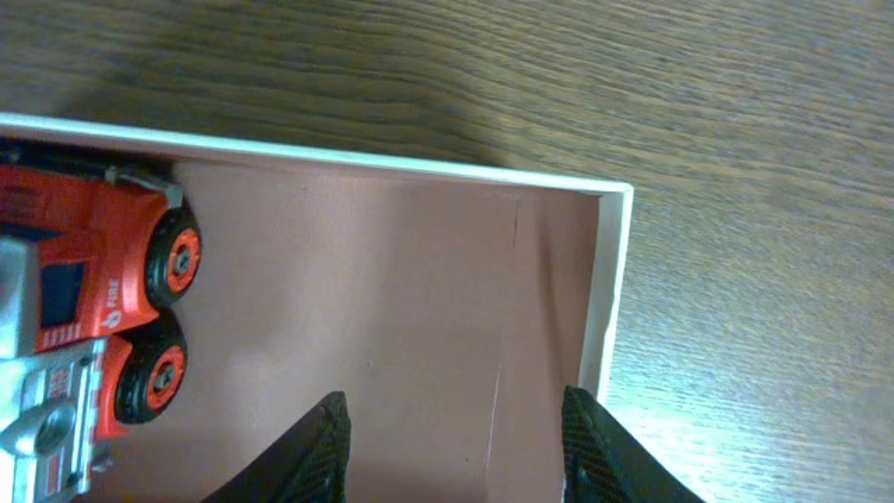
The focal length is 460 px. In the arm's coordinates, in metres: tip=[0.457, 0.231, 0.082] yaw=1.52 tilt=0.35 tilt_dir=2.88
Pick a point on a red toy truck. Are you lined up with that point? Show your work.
Red toy truck: at (101, 238)
Spot straight below the gripper: (427, 318)
Gap right in the image ≈ -0.095 m
Gap up in the image ≈ 0.035 m
Image right, in the arm's axes = (cos(yaw), sin(yaw)) = (cos(1.52), sin(1.52)) = (0.051, 0.999)
Image up, in the arm's axes = (-sin(yaw), cos(yaw)) = (-0.999, 0.051)
Move = gap right × image right + gap up × image up = -0.095 × (0.051, 0.999) + 0.035 × (-0.999, 0.051) = (-0.040, -0.093) m
Target = tip + move = (0.457, 0.231) + (-0.040, -0.093) = (0.417, 0.138) m
Distance to move = √((-0.040)² + (-0.093)²) = 0.101 m
Lined up (within 0.02 m)? 0.101 ≥ 0.02, so no
